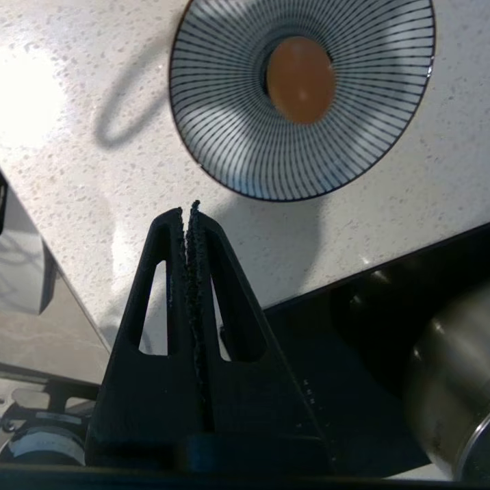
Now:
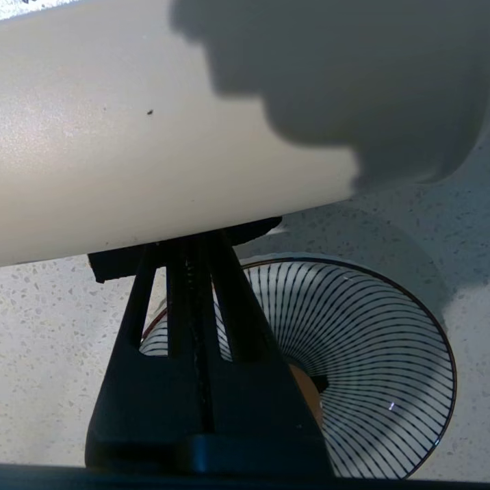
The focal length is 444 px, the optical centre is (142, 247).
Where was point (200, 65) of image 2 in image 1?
out of view
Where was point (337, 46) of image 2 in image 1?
out of view
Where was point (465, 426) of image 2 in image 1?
[456, 65]
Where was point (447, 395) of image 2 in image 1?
[427, 14]
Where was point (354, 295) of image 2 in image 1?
out of view
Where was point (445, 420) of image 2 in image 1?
[432, 40]
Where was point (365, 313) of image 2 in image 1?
out of view
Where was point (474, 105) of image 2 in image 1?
out of view
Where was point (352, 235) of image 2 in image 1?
out of view
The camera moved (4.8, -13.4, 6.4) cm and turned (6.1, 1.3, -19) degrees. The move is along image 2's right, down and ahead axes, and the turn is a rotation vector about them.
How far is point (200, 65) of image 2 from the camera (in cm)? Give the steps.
In image 1: out of view, so can't triangulate
Depth by eye ≈ 6.3 cm
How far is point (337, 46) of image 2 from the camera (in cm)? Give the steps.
In image 1: out of view, so can't triangulate
Depth by eye ≈ 6.2 cm
